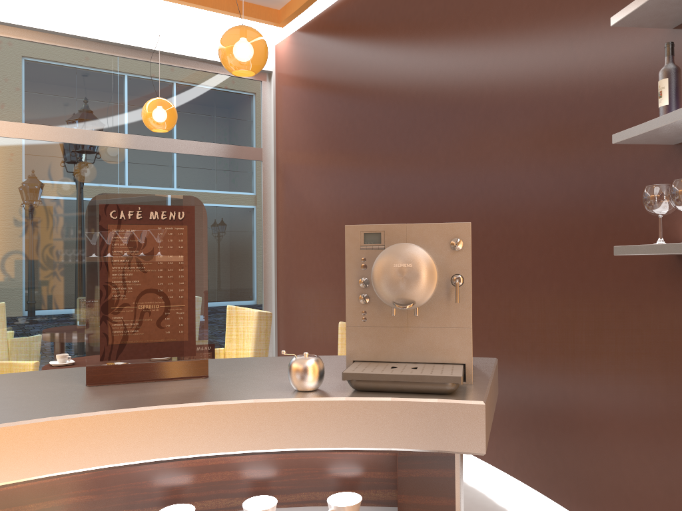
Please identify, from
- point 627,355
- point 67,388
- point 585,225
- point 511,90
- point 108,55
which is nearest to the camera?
point 67,388

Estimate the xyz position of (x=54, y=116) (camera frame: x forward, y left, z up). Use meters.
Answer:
(5.49, 2.66, 1.30)

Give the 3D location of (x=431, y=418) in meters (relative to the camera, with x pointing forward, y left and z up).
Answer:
(1.11, -0.17, -0.31)

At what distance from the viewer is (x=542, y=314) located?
3163 mm

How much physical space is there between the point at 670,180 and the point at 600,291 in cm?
64

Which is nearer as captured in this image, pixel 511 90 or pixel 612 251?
pixel 612 251

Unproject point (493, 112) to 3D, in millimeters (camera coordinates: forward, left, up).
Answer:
(3590, -929, 868)

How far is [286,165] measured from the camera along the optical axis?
6.40 metres

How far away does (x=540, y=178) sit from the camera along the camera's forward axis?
3173mm

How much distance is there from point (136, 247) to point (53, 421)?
43 centimetres

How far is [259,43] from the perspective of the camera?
346cm

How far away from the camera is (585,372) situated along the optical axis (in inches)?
111

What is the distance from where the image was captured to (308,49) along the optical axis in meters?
5.98

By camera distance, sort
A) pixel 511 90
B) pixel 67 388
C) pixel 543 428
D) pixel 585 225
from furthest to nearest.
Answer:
1. pixel 511 90
2. pixel 543 428
3. pixel 585 225
4. pixel 67 388

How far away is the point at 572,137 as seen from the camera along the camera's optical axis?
2916 millimetres

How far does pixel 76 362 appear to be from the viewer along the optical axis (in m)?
4.07

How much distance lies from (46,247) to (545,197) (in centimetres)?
445

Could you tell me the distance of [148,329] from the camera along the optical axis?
131 cm

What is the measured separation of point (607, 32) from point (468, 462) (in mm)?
2763

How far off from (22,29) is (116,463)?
5.52m

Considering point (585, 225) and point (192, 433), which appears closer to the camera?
point (192, 433)

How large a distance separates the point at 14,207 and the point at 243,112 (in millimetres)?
2489

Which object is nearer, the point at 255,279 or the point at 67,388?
the point at 67,388
